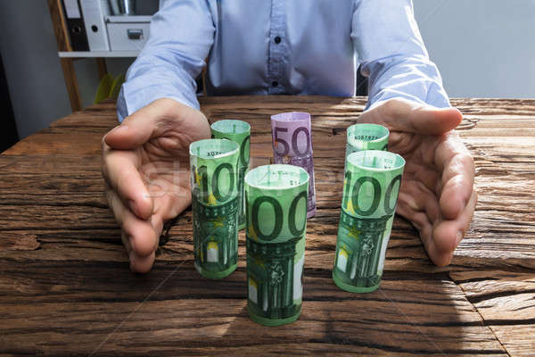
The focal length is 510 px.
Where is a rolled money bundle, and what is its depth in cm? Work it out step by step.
Location: (275, 241)
Edges: (274, 325), (275, 164)
Span in pixels = sqrt((275 - 274)^2 + (325 - 164)^2) = 161 px
Real span: about 9.0 cm
Depth = focal length * real span / span in pixels = 510 * 9.0 / 161 = 28.5 cm
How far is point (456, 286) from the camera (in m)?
0.30
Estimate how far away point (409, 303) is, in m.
0.29
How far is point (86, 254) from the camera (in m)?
0.33
